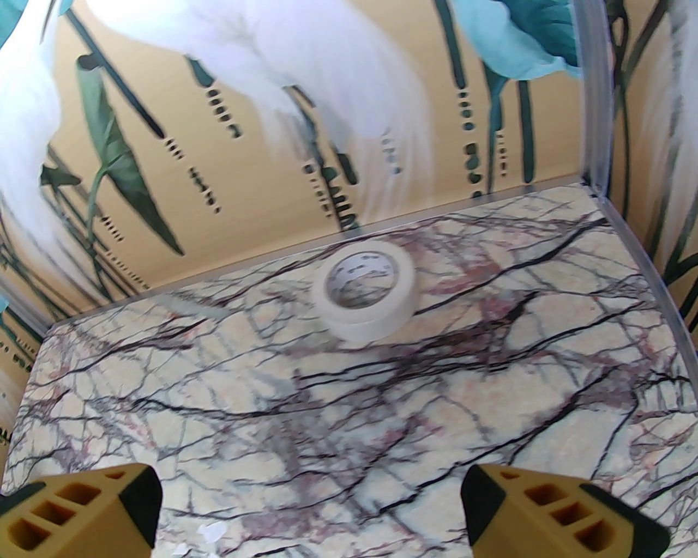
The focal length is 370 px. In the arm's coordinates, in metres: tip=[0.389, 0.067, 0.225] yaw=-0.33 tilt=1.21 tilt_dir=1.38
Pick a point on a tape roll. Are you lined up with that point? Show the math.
Tape roll: at (366, 298)
Spot straight below the gripper: (417, 508)
Gap right in the picture: about -0.025 m
Gap up in the picture: about 0.225 m
Picture right, in the arm's axes = (cos(yaw), sin(yaw)) = (cos(-0.33), sin(-0.33)) = (0.946, -0.324)
Picture up, in the arm's axes = (-sin(yaw), cos(yaw)) = (0.324, 0.946)
Move = gap right * picture right + gap up * picture up = -0.025 * (0.946, -0.324) + 0.225 * (0.324, 0.946) = (0.049, 0.221) m
Target = tip + move = (0.389, 0.067) + (0.049, 0.221) = (0.438, 0.288) m
Length of the move = sqrt(0.049^2 + 0.221^2) = 0.226 m
Lined up (within 0.02 m)? 0.226 >= 0.02, so no
